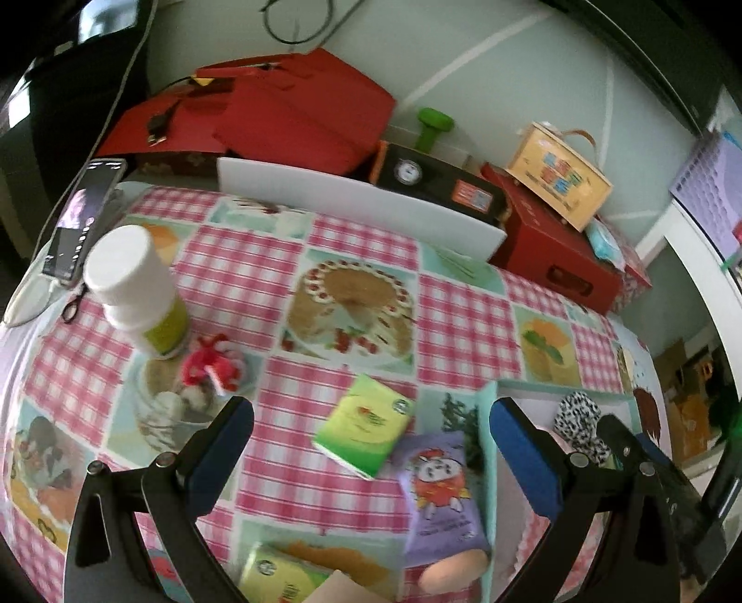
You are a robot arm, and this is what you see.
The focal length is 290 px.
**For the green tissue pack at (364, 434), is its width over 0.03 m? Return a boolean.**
true

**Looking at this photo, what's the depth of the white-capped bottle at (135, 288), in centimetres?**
11.8

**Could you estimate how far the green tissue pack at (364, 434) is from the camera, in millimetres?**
176

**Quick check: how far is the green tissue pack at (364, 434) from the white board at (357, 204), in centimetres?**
27.5

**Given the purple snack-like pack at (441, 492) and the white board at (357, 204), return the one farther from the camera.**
white board

